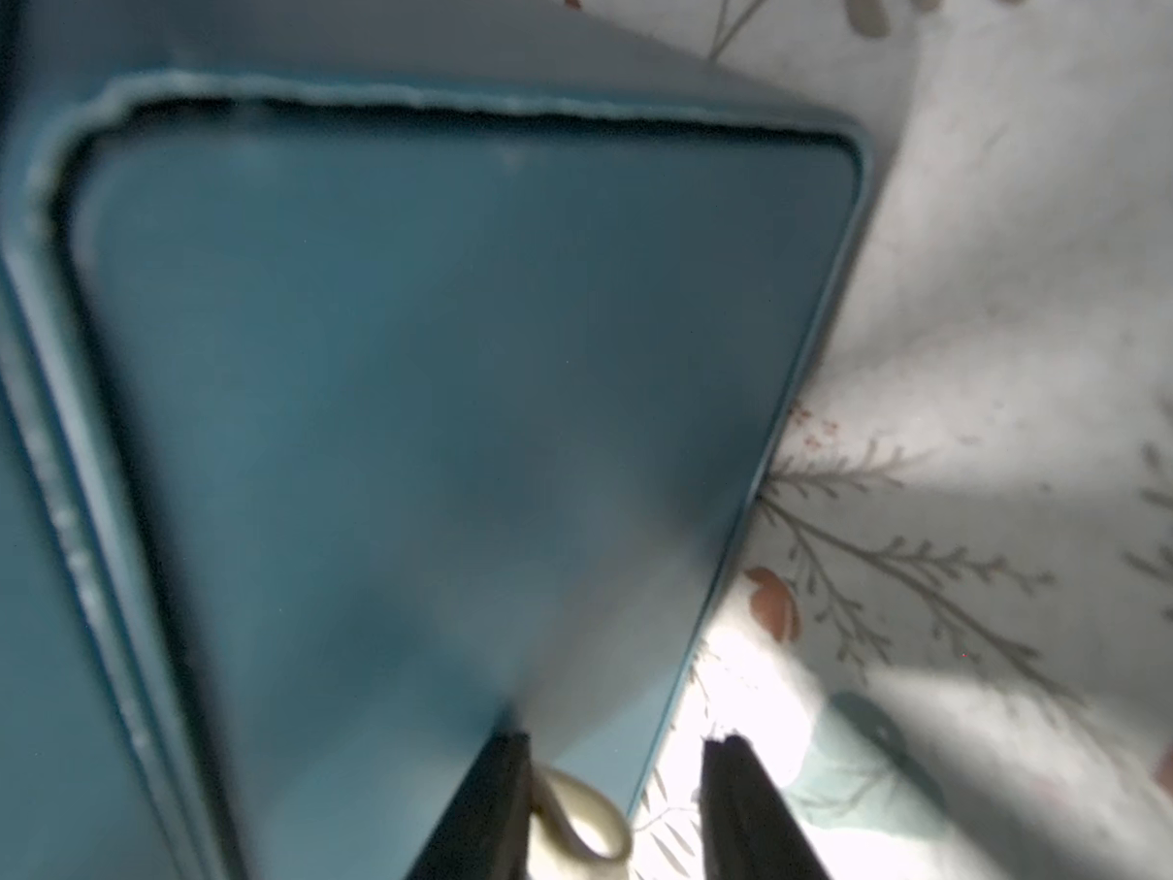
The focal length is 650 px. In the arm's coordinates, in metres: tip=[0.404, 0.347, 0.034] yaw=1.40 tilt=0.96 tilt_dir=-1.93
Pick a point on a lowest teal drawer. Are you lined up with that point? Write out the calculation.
Lowest teal drawer: at (443, 390)
Spot straight below the gripper: (758, 689)
Error right in the image ≈ 0.012 m, ignoring height (the point only appears left of the landing spot because of the viewpoint)
Error up in the image ≈ 0.062 m
Image right, in the arm's axes = (cos(yaw), sin(yaw)) = (cos(1.40), sin(1.40)) = (0.170, 0.985)
Image up, in the arm's axes = (-sin(yaw), cos(yaw)) = (-0.985, 0.170)
Move = error right · image right + error up · image up = 0.012 · (0.170, 0.985) + 0.062 · (-0.985, 0.170) = (-0.059, 0.022) m
New position = tip + move = (0.404, 0.347) + (-0.059, 0.022) = (0.345, 0.369) m
Length of the move = √((-0.059)² + 0.022²) = 0.063 m
Lined up (within 0.02 m)? 0.063 ≥ 0.02, so no
